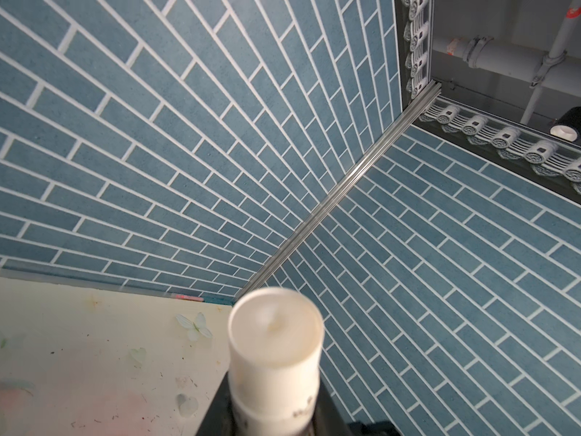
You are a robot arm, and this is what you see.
(1) In the actual world, the spot at pixel (546, 227) is how far from the spot at pixel (307, 268)?
Solution: 582 millimeters
(2) Quick one: the spot at pixel (516, 58) or the spot at pixel (307, 268), which is farther out from the camera?
Solution: the spot at pixel (516, 58)
(3) Measure the spot at pixel (29, 398) to the spot at pixel (309, 187), straight line.
Solution: 707 millimeters
(4) What's the z-distance of the spot at pixel (29, 398) from the camera?
Solution: 277 millimeters
(5) Camera-to-spot at pixel (309, 187) range?
Solution: 770 millimeters
(6) Depth comparison between the spot at pixel (546, 227) and the spot at pixel (39, 193): which is farther?
Solution: the spot at pixel (546, 227)
(7) Estimate the camera's range to the spot at pixel (373, 413).
Solution: 614 millimeters
(8) What is the Euclidean distance between the spot at pixel (373, 413) and the spot at pixel (516, 58)?
Solution: 2314 millimeters
